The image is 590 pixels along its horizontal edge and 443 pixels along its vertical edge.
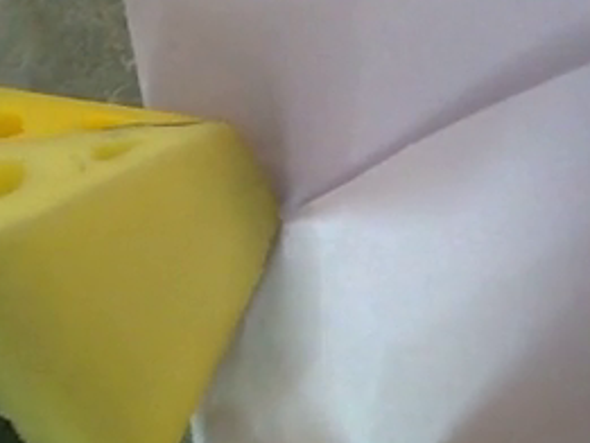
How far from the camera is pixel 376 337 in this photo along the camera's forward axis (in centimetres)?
9.1

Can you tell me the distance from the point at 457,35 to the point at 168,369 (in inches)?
1.69

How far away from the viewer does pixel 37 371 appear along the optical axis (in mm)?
76

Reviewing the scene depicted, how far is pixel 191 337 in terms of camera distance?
0.09m

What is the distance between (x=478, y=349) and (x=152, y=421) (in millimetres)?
32

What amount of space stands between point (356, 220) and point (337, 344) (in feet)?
0.04

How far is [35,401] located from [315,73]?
0.05 meters

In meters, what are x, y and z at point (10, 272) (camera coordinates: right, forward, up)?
(-0.023, 0.074, -0.004)

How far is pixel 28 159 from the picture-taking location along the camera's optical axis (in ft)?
0.29

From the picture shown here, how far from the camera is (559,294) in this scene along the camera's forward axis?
3.02 inches

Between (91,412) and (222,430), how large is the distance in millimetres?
31

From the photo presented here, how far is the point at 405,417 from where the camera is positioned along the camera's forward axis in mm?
89

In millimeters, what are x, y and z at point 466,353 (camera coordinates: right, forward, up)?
(16, 84, -13)

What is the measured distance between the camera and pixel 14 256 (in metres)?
0.07

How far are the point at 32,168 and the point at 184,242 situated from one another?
1.6 cm

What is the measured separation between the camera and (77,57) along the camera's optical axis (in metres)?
0.13

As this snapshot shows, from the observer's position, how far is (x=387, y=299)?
0.296 feet

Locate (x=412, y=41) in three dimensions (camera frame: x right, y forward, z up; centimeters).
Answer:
(1.2, 9.0, 1.8)
